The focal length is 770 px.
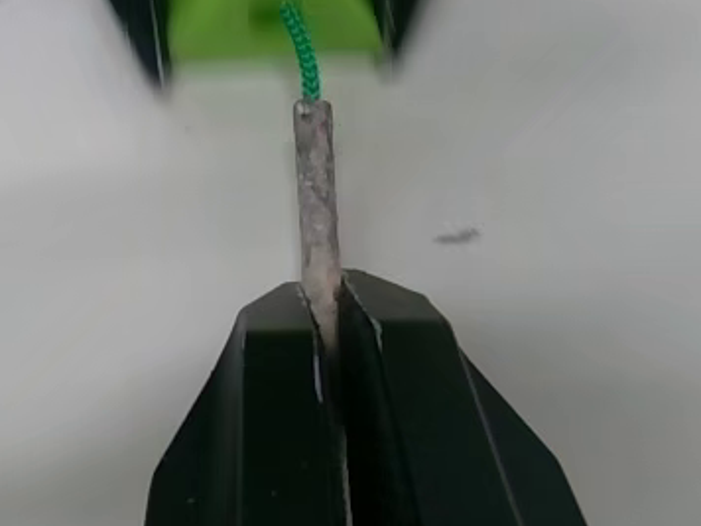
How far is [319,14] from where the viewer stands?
0.328 feet

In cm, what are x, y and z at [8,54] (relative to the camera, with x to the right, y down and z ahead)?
(-5.0, -3.0, 10.6)

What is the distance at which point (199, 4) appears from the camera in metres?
0.098

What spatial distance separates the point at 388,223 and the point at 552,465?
1.73 inches

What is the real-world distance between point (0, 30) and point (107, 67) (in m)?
0.017

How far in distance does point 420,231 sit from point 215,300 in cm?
2.9

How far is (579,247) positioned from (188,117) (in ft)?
0.187

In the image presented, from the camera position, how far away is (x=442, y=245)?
0.349 feet

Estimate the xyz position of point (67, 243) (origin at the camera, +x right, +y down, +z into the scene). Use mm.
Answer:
(-38, -3, 100)

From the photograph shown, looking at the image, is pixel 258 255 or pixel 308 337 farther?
pixel 258 255

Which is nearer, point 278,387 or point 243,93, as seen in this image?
point 278,387

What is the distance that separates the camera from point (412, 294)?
3.59 inches

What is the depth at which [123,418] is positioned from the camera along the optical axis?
0.094 meters

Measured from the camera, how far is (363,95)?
11.1 cm

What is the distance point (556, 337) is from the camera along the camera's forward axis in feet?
0.345

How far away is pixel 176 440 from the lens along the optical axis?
0.072 m

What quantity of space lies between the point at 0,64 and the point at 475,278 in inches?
2.90

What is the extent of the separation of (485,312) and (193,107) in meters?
0.049

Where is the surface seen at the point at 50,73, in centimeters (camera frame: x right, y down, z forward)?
(-4.3, -2.7, 10.6)

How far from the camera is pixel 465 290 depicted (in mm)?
105
